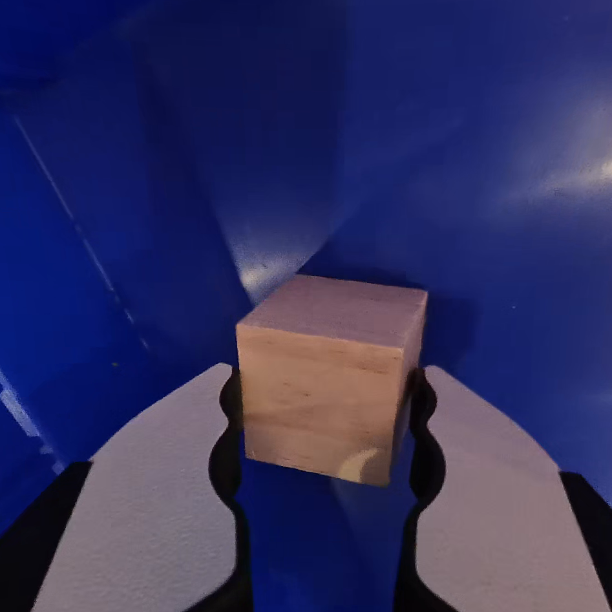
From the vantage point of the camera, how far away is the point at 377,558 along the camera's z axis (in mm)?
187

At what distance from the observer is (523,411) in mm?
150

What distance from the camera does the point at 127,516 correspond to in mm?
78

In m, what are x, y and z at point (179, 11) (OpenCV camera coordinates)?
(-0.029, -0.066, 0.139)

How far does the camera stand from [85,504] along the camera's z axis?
0.080m

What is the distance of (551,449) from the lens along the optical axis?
5.96 inches

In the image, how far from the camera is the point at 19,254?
0.487ft

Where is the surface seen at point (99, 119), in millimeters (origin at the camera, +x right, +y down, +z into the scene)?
(-54, -47, 153)

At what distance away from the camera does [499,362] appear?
5.78 inches

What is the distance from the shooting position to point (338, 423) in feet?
0.396

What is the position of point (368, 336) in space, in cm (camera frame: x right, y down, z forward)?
(1.4, 0.8, 11.5)

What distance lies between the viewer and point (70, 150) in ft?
0.521
